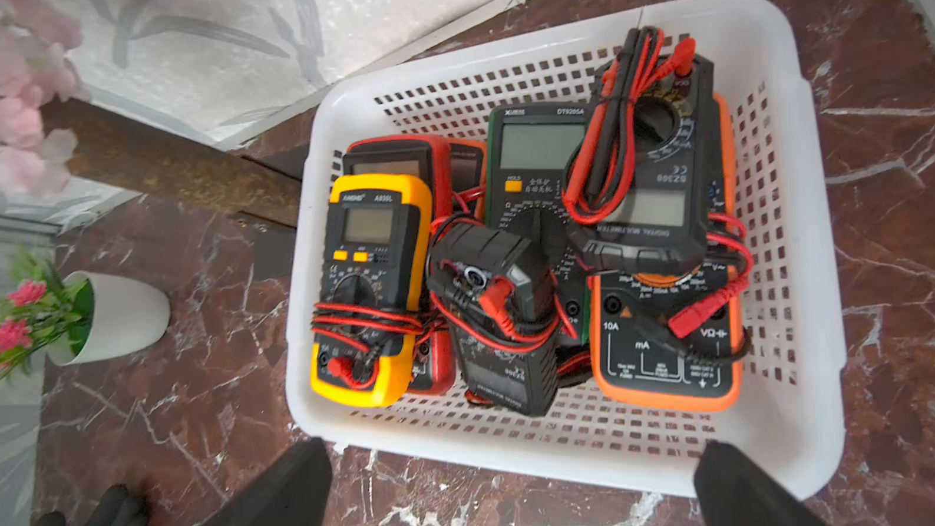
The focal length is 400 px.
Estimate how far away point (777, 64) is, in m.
0.223
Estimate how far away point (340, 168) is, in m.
0.349
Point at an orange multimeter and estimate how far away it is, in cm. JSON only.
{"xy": [658, 370], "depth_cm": 20.9}
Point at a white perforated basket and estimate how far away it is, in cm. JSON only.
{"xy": [603, 442], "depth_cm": 23.5}
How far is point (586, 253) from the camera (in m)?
0.200
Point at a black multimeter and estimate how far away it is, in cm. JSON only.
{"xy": [650, 238], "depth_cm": 18.8}
